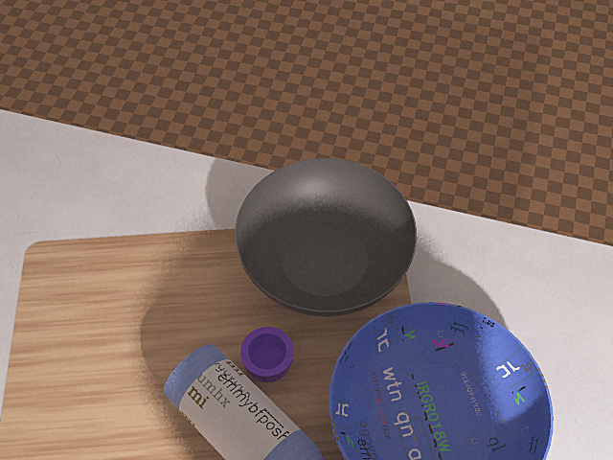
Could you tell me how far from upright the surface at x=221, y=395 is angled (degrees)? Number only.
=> 88
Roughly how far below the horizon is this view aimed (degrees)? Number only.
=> 58
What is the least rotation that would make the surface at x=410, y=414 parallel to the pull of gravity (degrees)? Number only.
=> 90
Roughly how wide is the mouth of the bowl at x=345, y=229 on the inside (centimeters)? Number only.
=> 12
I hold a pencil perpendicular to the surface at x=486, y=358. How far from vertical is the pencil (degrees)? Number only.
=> 46
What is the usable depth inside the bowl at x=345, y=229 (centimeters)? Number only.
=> 4
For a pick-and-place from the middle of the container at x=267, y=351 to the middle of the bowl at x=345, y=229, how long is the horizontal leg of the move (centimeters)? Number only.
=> 9
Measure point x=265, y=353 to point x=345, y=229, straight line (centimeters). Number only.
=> 11
